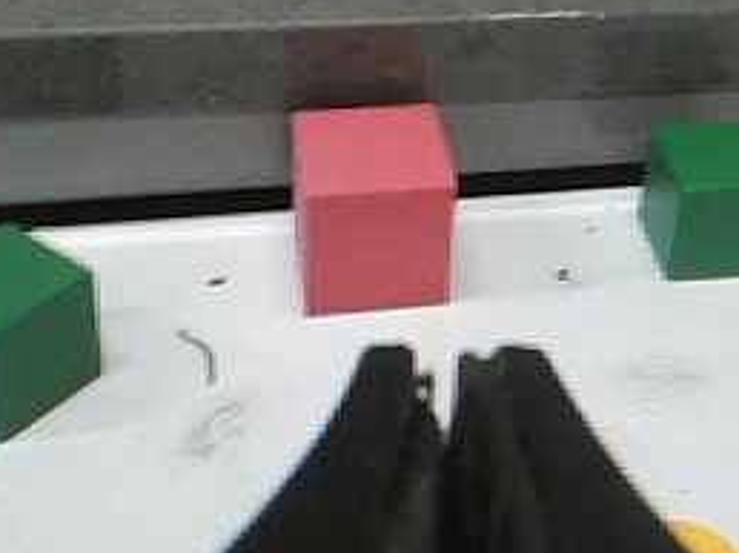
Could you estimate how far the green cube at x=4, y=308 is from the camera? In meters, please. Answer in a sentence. From the viewpoint of this photo, the green cube at x=4, y=308 is 0.488 meters away.
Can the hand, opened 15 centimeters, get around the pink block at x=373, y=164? yes
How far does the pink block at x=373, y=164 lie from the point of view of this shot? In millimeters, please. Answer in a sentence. Relative to the camera, the pink block at x=373, y=164 sits at a depth of 554 millimeters.
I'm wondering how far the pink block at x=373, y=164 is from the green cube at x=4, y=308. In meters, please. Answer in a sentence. The straight-line distance between the green cube at x=4, y=308 and the pink block at x=373, y=164 is 0.148 meters.
